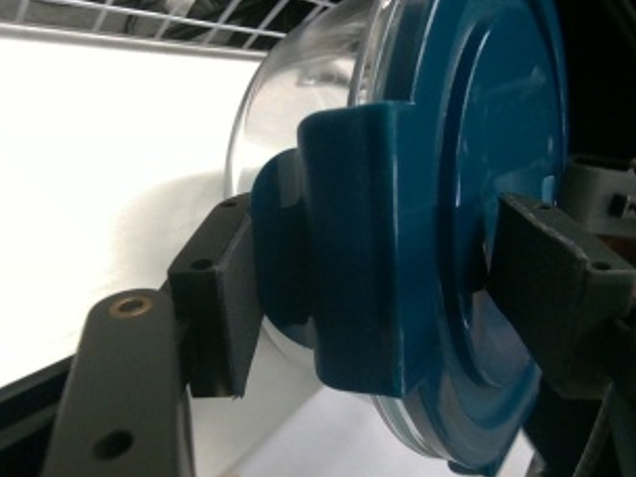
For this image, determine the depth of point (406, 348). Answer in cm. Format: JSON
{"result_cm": 9.1}

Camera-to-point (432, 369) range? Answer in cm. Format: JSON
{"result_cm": 10.0}

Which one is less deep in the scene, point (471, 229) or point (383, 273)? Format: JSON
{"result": "point (383, 273)"}

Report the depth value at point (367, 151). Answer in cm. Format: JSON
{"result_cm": 8.3}

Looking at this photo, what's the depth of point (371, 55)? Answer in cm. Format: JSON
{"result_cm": 9.7}

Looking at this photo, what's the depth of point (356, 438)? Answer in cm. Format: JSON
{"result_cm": 41.7}

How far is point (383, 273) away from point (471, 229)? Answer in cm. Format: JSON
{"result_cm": 3.3}

